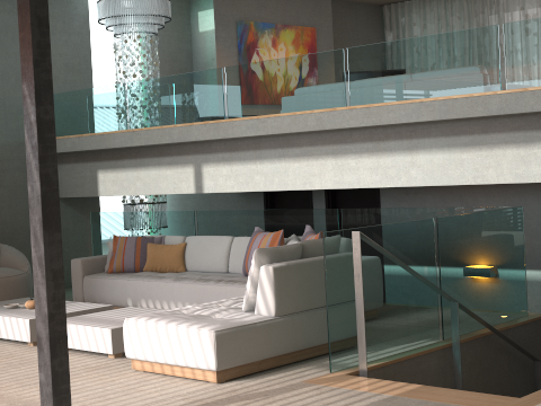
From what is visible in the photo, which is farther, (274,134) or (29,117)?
(274,134)

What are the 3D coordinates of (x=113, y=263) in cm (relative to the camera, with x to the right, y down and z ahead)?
(-168, 64, 1069)

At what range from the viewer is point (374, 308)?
287 inches

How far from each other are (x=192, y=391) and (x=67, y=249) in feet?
22.9

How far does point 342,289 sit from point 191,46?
850 cm

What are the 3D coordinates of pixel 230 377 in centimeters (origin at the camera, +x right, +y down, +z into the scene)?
(-27, 119, 685)

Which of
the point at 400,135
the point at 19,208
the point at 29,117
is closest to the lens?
the point at 29,117

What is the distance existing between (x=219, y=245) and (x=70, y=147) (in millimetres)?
2988

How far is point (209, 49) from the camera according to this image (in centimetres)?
1459

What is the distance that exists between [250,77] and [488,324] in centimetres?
381

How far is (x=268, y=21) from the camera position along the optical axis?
15.3 metres

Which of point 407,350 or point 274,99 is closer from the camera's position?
point 407,350

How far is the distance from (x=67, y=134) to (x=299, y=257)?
236 inches

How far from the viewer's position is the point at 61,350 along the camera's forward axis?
5.56 meters

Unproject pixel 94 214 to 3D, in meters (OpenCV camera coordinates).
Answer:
(-2.36, 0.16, 13.35)

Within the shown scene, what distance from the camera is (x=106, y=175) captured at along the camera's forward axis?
12276mm

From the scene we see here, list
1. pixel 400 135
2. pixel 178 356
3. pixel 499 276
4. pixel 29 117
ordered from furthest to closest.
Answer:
pixel 400 135 → pixel 499 276 → pixel 178 356 → pixel 29 117

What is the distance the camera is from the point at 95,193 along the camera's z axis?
40.9 ft

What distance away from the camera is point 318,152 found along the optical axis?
32.3 feet

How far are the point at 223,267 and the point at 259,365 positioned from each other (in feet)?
10.4

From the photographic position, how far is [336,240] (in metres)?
6.99

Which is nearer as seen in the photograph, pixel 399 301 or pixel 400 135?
pixel 399 301

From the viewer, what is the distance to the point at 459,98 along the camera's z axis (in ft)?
27.4
